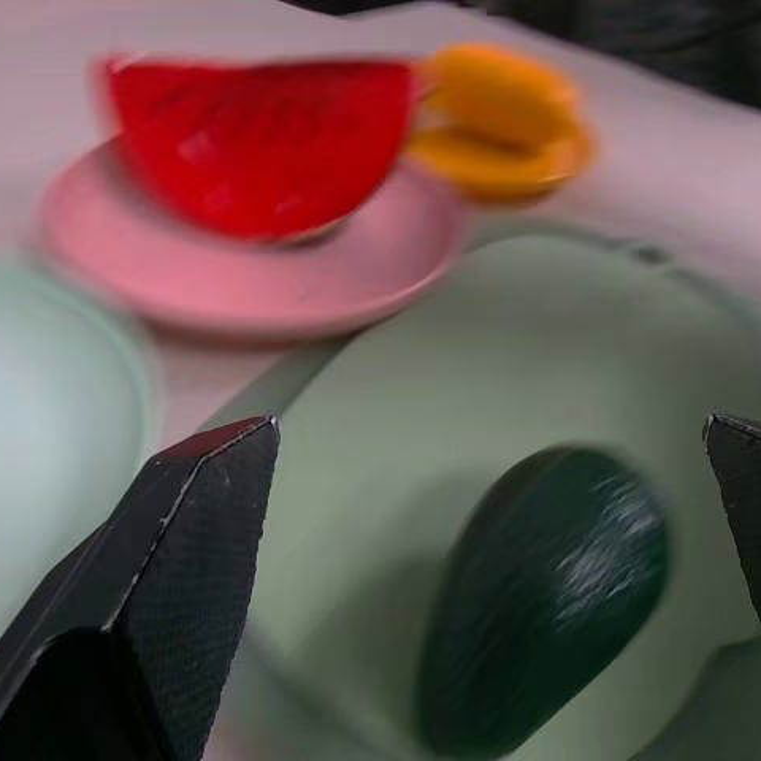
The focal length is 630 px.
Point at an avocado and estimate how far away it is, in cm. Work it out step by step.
Pixel: (557, 566)
Edge pixels: (420, 732), (634, 475)
Size in pixels = √((634 − 420)² + (732 − 475)²) = 334 px
Actual size ≈ 8.4 cm
Depth = focal length × actual size ÷ size in pixels = 630 × 8.4 ÷ 334 = 15.8 cm
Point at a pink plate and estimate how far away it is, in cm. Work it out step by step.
Pixel: (303, 284)
Edge pixels: (43, 233), (455, 259)
Size in pixels = √((455 − 43)² + (259 − 233)²) = 413 px
Actual size ≈ 17.0 cm
Depth = focal length × actual size ÷ size in pixels = 630 × 17.0 ÷ 413 = 25.9 cm
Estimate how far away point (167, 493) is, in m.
0.068
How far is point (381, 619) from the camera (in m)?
0.177
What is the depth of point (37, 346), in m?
0.220
